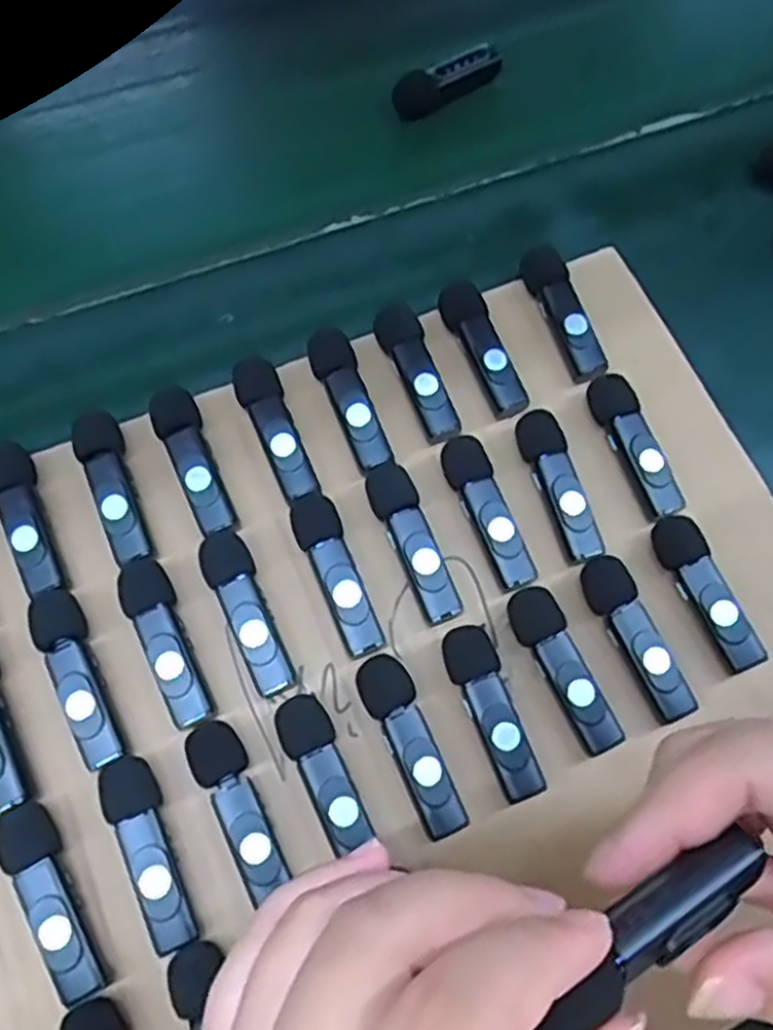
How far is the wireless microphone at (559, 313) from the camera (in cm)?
35.9
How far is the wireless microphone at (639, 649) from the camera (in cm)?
30.8
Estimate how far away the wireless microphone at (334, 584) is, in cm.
31.4
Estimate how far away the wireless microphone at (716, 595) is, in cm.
31.8
